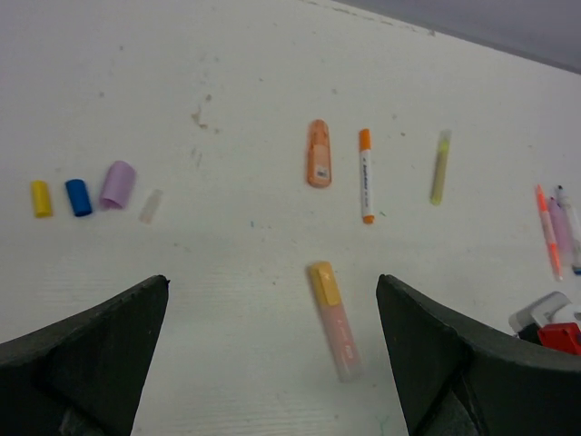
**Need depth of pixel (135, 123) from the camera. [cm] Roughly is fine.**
It's 35 cm away.

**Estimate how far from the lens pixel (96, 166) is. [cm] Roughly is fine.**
About 33 cm.

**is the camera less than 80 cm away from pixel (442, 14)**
Yes.

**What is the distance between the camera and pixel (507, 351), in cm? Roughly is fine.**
Estimated at 7 cm.

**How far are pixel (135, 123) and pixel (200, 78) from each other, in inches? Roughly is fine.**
About 4 in.

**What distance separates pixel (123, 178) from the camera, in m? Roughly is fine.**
Pixel (123, 178) sits about 0.32 m away.

